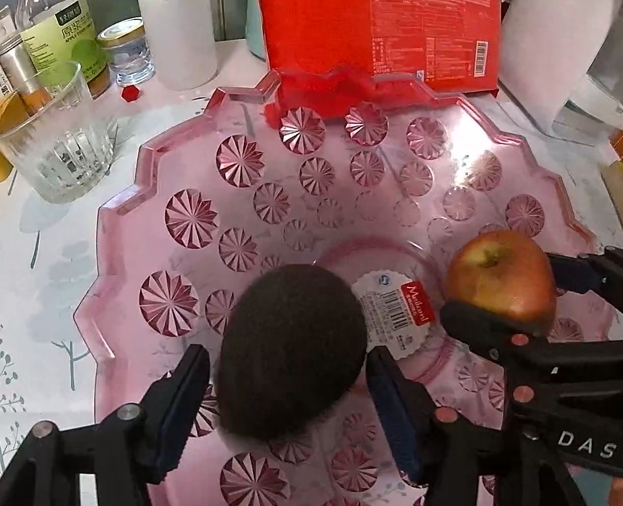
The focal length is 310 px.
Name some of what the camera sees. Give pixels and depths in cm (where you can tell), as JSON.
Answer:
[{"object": "red paper-cup bag", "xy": [377, 9]}, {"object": "pink cut-pattern plastic fruit bowl", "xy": [183, 213], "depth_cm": 13.9}, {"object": "white squeeze bottle", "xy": [178, 24], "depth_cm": 19.3}, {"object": "green-label bottle", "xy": [56, 24]}, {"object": "white appliance", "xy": [576, 34]}, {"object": "glass tumbler", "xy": [51, 142]}]

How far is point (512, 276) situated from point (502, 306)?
0.049 ft

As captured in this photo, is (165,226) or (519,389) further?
(165,226)

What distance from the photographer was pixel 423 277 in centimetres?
18.9

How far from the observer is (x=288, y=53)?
18.0 centimetres

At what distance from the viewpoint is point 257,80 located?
0.877 ft

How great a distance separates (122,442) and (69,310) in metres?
0.145

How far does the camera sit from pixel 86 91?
15.3 centimetres

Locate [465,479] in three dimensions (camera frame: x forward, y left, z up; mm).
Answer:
(49, -36, -49)

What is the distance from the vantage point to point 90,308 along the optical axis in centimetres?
9.1

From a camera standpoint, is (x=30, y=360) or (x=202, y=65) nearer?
(x=30, y=360)

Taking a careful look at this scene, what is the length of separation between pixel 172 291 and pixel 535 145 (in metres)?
0.397

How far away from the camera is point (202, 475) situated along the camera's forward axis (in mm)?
85

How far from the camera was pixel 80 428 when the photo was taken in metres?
0.060

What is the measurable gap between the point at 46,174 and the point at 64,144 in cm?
2.7

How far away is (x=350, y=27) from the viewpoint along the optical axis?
17.1cm

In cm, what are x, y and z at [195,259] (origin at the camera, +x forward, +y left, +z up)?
(13.9, 5.4, -0.3)

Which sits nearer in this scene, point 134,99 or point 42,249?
point 42,249
